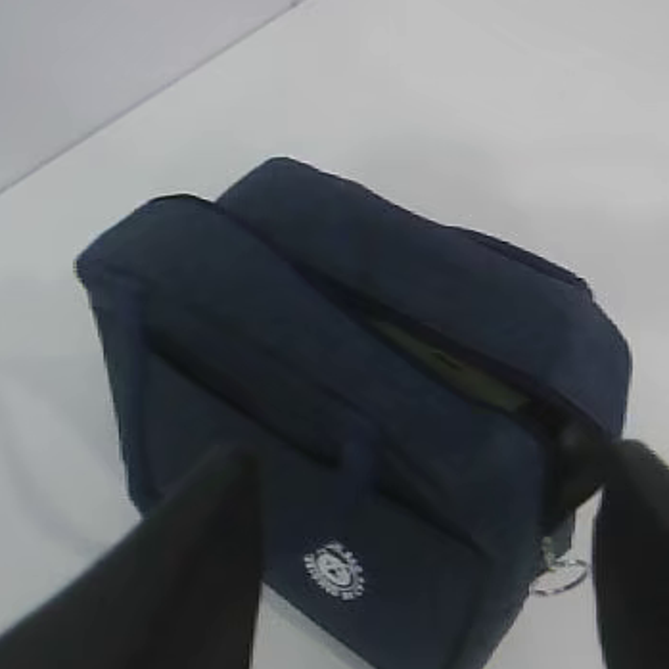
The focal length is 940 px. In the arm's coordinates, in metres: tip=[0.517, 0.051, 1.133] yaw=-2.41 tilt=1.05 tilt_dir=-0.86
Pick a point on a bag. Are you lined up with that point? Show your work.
Bag: pixel (351, 388)
Going straight down, the gripper lands: below the image
Offset right in the image ≈ -0.018 m
Offset up in the image ≈ 0.130 m
Image right, in the arm's axes = (cos(yaw), sin(yaw)) = (cos(-2.41), sin(-2.41)) = (-0.744, -0.668)
Image up, in the arm's axes = (-sin(yaw), cos(yaw)) = (0.668, -0.744)
Move = offset right × image right + offset up × image up = -0.018 × (-0.744, -0.668) + 0.130 × (0.668, -0.744) = (0.100, -0.085) m
Target = tip + move = (0.517, 0.051) + (0.100, -0.085) = (0.617, -0.034) m
Distance to move = √(0.100² + (-0.085)²) = 0.131 m
Lined up (within 0.02 m)? 0.131 ≥ 0.02, so no
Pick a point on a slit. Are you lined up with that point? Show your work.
Slit: pixel (449, 361)
Going straight down, the gripper lands: below the image
Offset right in the image ≈ 0.020 m
Offset up in the image ≈ 0.151 m
Image right, in the arm's axes = (cos(yaw), sin(yaw)) = (cos(-2.41), sin(-2.41)) = (-0.744, -0.668)
Image up, in the arm's axes = (-sin(yaw), cos(yaw)) = (0.668, -0.744)
Move = offset right × image right + offset up × image up = 0.020 × (-0.744, -0.668) + 0.151 × (0.668, -0.744) = (0.086, -0.126) m
Target = tip + move = (0.517, 0.051) + (0.086, -0.126) = (0.603, -0.075) m
Distance to move = √(0.086² + (-0.126)²) = 0.153 m
Lined up (within 0.02 m)? 0.153 ≥ 0.02, so no
